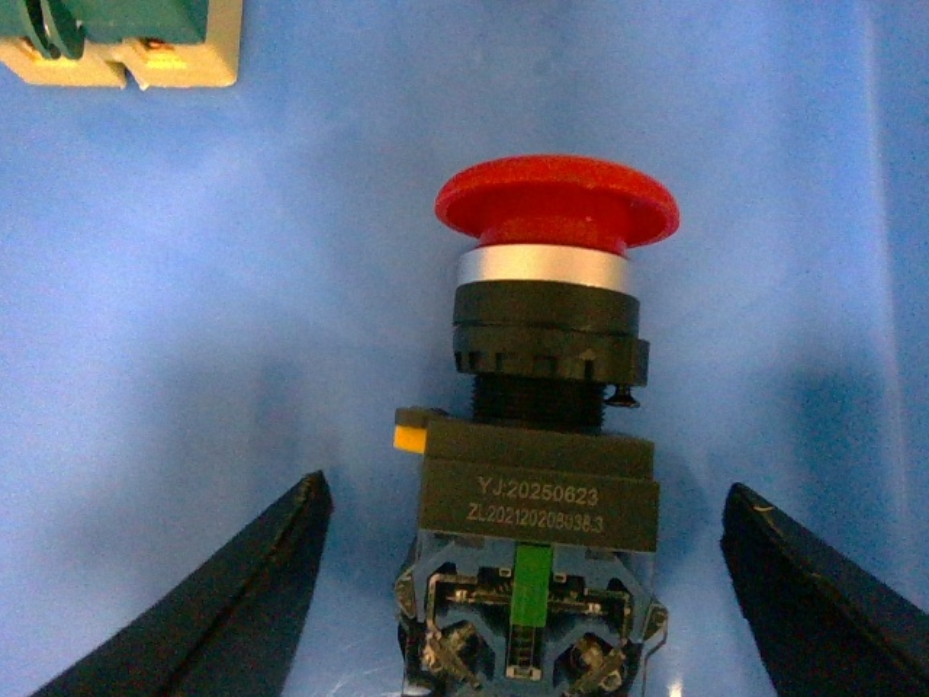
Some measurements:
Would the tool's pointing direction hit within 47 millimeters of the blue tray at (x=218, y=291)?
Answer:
no
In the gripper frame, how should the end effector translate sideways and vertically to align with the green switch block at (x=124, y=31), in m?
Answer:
0.068 meters to the left, 0.069 meters up
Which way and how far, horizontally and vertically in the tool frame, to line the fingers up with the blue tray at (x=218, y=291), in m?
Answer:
0.057 meters to the left, 0.024 meters up
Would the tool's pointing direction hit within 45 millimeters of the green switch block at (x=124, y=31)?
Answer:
no
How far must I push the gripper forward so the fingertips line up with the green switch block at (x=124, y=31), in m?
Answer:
0.037 meters
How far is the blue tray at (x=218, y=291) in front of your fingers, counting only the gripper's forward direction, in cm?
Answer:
2.7 centimeters
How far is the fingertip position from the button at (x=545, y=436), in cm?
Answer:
2.6 centimeters
